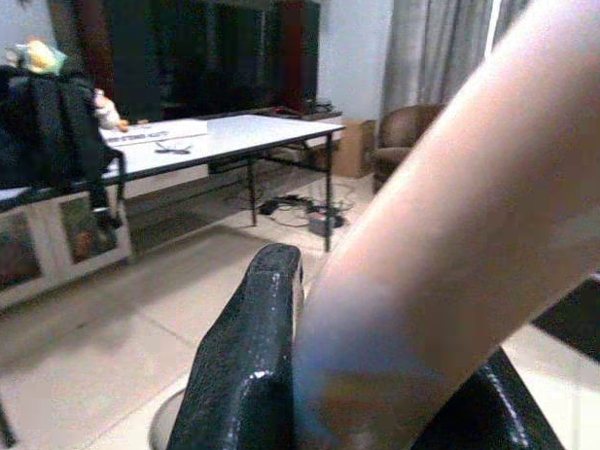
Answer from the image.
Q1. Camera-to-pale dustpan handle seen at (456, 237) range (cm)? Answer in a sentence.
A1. In camera coordinates, the pale dustpan handle seen at (456, 237) has a depth of 6.3 centimeters.

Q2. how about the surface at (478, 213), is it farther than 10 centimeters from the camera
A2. no

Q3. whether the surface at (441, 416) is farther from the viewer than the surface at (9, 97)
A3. no

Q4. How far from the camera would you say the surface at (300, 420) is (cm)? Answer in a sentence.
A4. Looking through the camera, the surface at (300, 420) is about 5.9 centimeters away.

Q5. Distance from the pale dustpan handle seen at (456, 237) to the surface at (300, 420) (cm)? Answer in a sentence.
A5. A string stretched from the surface at (300, 420) to the pale dustpan handle seen at (456, 237) would measure 3.7 centimeters.

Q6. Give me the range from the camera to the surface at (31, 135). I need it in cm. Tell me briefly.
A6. The surface at (31, 135) sits 86.1 centimeters from the camera.

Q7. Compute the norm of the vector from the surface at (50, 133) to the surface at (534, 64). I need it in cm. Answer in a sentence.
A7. distance from the surface at (50, 133) to the surface at (534, 64) is roughly 97.5 centimeters

